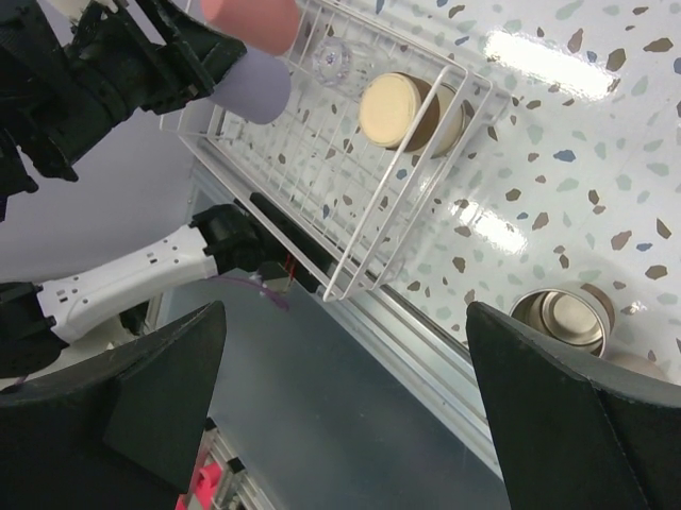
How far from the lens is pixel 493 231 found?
45.4 centimetres

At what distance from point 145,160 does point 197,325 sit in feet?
2.365

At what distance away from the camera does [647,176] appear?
361 millimetres

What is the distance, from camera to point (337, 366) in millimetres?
622

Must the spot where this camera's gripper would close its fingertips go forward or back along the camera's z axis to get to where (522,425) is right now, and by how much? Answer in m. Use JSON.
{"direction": "back", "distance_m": 0.048}

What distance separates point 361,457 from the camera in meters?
0.611

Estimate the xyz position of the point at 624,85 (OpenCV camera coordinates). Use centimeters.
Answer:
(24.3, -15.5, 36.4)

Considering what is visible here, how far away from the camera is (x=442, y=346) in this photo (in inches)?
20.03

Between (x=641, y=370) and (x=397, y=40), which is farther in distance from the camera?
(x=397, y=40)

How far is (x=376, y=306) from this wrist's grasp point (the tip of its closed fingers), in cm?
42.1

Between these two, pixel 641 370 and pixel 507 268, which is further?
pixel 507 268

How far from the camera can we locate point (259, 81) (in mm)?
437

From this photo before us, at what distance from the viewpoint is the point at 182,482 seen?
11.1 centimetres

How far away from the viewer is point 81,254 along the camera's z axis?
29.85 inches

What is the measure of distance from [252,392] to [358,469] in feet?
0.829

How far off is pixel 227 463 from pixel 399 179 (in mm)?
659

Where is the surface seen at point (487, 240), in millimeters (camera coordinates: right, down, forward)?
(153, -23, 459)

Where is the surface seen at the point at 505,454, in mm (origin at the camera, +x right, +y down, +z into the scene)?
(42, 52, 112)

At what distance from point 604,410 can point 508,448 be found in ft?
0.160

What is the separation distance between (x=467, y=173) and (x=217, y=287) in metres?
0.536

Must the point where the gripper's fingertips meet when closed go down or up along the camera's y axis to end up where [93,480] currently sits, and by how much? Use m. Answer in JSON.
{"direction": "down", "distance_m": 0.021}

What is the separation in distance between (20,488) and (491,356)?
0.359 ft

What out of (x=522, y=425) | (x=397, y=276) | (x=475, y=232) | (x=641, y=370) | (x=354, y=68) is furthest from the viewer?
(x=397, y=276)

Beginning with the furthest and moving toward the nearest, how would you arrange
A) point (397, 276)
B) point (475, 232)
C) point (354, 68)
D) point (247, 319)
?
point (247, 319) → point (397, 276) → point (475, 232) → point (354, 68)

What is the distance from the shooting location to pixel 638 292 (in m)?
0.374

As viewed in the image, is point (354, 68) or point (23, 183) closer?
point (23, 183)

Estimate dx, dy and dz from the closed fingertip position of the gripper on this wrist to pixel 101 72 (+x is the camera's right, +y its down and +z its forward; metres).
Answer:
(-0.189, -0.163, 0.168)
